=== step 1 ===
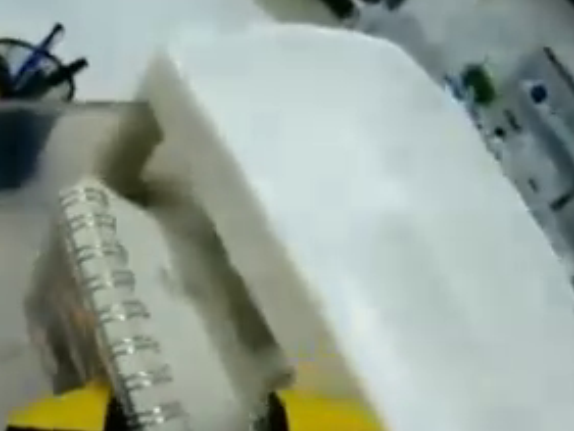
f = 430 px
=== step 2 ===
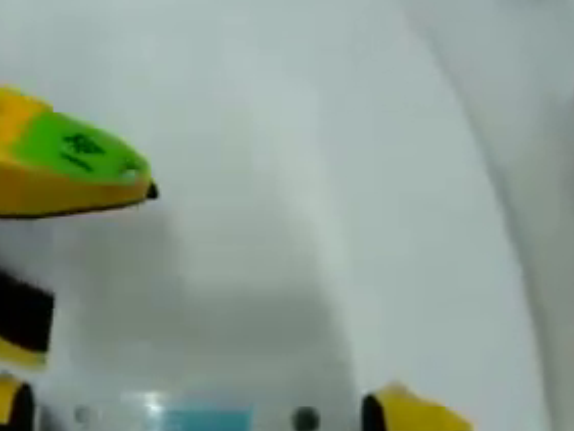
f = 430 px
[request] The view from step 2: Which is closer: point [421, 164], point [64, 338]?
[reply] point [64, 338]
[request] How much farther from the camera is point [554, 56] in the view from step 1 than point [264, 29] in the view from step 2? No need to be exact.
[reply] 3.78 m
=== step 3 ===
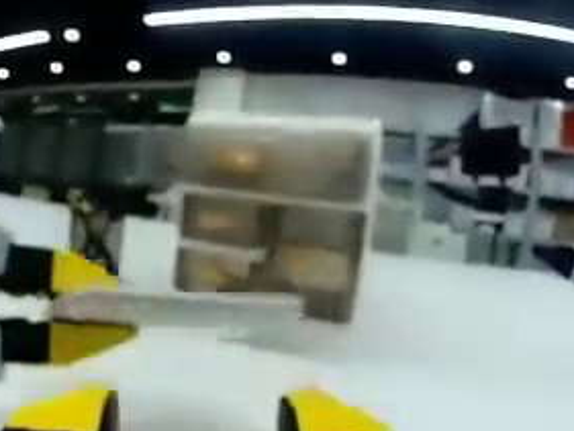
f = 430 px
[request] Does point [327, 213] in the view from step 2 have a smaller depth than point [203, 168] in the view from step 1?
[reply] no
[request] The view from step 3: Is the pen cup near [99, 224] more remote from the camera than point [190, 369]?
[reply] yes
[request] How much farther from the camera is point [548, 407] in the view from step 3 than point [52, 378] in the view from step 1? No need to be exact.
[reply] 0.05 m
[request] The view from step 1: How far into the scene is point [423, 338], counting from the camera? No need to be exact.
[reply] 0.12 m
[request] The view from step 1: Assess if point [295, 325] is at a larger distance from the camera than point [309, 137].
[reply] no
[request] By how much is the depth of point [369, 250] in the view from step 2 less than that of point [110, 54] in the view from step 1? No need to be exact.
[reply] 0.32 m
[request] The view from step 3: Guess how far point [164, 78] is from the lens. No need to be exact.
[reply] 5.55 m
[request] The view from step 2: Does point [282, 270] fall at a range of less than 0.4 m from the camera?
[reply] yes
